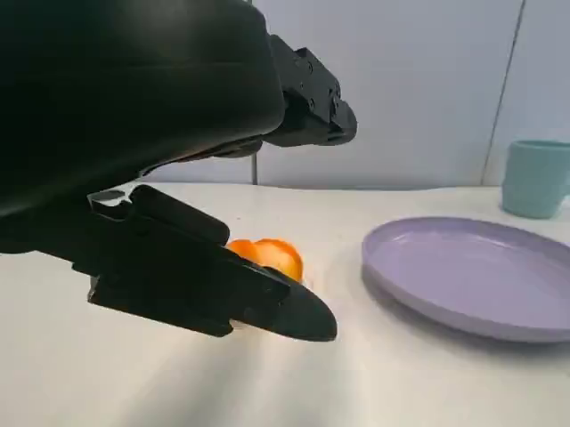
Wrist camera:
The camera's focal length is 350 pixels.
Compare the spot at (424, 36) with the spot at (394, 350): which one is closer to the camera? the spot at (394, 350)
Which sits closer to the camera, the spot at (467, 368) or the spot at (417, 172), in this frame? the spot at (467, 368)
what is distance of the spot at (247, 197) to the camera 58.4 cm
From the camera, how far is the spot at (386, 134)? 59.5 cm
How much distance separates the camera from the spot at (212, 201)? 56.0 cm
